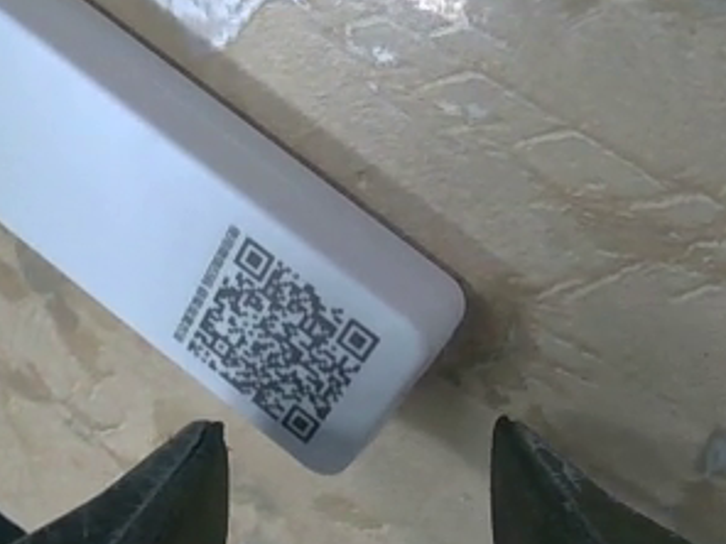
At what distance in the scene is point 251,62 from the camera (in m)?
0.157

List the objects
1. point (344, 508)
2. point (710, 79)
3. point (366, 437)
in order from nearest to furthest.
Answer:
1. point (710, 79)
2. point (366, 437)
3. point (344, 508)

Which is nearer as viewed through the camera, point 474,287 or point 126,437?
point 474,287

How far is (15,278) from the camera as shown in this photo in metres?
0.199

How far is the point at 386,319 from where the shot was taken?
138 millimetres

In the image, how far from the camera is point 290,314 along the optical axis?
14.5 centimetres

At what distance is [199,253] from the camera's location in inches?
5.83

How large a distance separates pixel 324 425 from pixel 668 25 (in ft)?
0.249

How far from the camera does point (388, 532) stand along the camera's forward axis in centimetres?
18.1

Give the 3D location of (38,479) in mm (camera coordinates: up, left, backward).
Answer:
(-48, 75, -220)

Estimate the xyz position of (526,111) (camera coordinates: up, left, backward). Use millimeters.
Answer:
(23, -23, -140)

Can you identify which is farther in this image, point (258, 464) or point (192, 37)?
point (258, 464)

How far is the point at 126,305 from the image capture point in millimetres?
158

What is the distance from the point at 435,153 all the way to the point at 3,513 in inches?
5.89

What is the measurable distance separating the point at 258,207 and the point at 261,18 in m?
0.032

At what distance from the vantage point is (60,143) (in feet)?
0.499

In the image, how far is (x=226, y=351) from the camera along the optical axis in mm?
153

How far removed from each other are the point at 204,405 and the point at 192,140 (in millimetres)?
64

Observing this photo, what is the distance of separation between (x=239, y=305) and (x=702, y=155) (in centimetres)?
7.0

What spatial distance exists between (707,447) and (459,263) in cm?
4.8

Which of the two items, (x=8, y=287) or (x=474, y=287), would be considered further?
(x=8, y=287)

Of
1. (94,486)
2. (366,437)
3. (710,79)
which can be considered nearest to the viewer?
(710,79)

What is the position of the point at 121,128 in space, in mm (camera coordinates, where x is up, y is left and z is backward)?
(21, 36, -146)
